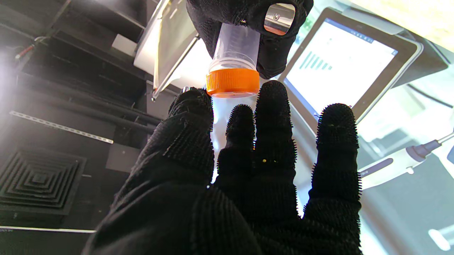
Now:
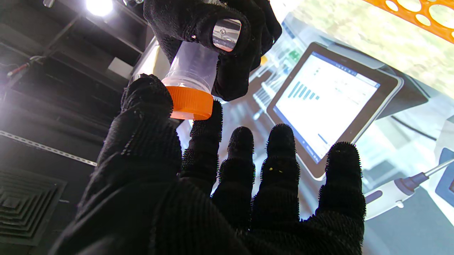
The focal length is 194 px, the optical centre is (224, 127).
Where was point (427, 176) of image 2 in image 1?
[440, 143]
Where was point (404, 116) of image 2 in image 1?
[421, 84]
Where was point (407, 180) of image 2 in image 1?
[419, 147]
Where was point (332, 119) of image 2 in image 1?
[345, 90]
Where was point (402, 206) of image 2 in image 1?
[412, 172]
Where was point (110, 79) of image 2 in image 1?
[116, 57]
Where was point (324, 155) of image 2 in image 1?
hidden
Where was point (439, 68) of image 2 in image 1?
out of view
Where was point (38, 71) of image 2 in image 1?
[44, 53]
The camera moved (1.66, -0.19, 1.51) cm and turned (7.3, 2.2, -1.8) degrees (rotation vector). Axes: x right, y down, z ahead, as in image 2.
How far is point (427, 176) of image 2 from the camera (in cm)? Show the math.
Match in image 1: (440, 143)
Lens distortion: too large to triangulate
Depth ≈ 44.9 cm
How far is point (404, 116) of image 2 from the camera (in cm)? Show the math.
Match in image 1: (421, 84)
Lens distortion: small
Corrected for the turn = (421, 84) rotated by (-7.3, -2.2, 1.8) degrees = (404, 116)
Parallax in x = 404 - 404 = 0 px, too small to triangulate
Depth ≈ 53.1 cm
